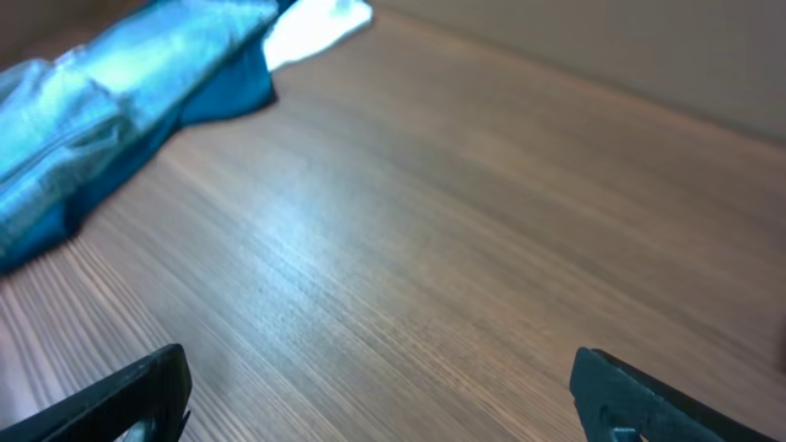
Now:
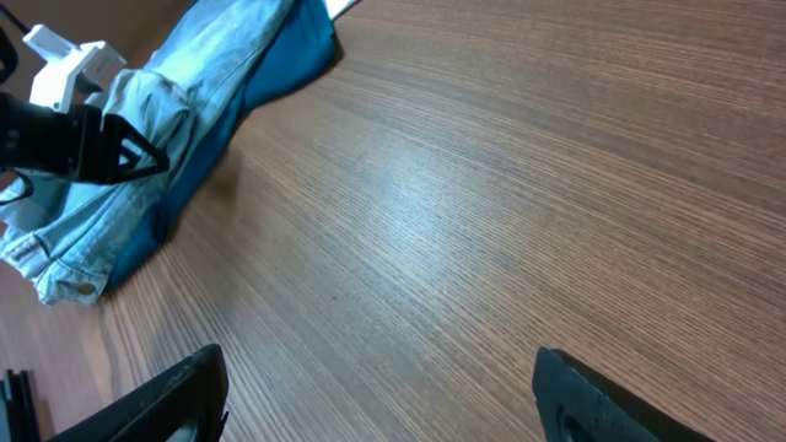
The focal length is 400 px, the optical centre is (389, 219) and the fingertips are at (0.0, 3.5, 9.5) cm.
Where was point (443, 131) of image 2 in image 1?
[358, 174]
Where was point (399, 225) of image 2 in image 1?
[319, 238]
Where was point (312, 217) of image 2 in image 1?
[242, 225]
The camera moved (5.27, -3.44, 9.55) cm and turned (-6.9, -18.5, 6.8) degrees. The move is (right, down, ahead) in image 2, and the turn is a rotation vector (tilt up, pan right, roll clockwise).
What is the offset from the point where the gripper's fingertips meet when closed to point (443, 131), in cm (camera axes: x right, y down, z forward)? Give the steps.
Match in image 1: (358, 174)
Lens distortion: small
Corrected for the turn = (358, 174) rotated by (6.9, 18.5, -6.8) degrees = (481, 118)
Disparity in x = 481 - 443 = 38 px
Pixels from centre = 481 - 389 = 92 px
Depth = (focal length * move right - pixels from centre * move ahead) / disparity = (400 * 5.27 - 92 * 9.55) / 38 = (2108 - 878.6) / 38 = 1229.4 / 38 = 32.4 cm
Right of the camera = (x - centre x) * depth / focal length = (443 - 389) * 32.4 / 400 = 4.4 cm
Down from the camera = (y - centre y) * depth / focal length = (131 - 219) * 32.4 / 400 = -7.1 cm
Offset = (right, down, depth) - fingertips = (4.4, -7.1, 32.4) - (0.0, 3.5, 9.5) = (4.4, -10.6, 22.9) cm
If I closed now, would that point be between the fingertips? no
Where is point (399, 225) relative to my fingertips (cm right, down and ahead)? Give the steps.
Match in image 1: (319, 238)
Lens distortion: small
Corrected for the turn = (319, 238) rotated by (6.9, 18.5, -6.8) degrees = (449, 190)
Disparity in x = 449 - 399 = 50 px
Pixels from centre = 449 - 389 = 60 px
Depth = (focal length * move right - pixels from centre * move ahead) / disparity = (400 * 5.27 - 60 * 9.55) / 50 = (2108 - 573) / 50 = 1535 / 50 = 30.7 cm
Right of the camera = (x - centre x) * depth / focal length = (399 - 389) * 30.7 / 400 = 0.8 cm
Down from the camera = (y - centre y) * depth / focal length = (225 - 219) * 30.7 / 400 = 0.5 cm
Offset = (right, down, depth) - fingertips = (0.8, 0.5, 30.7) - (0.0, 3.5, 9.5) = (0.8, -3.0, 21.2) cm
If I closed now, would that point be between the fingertips? no
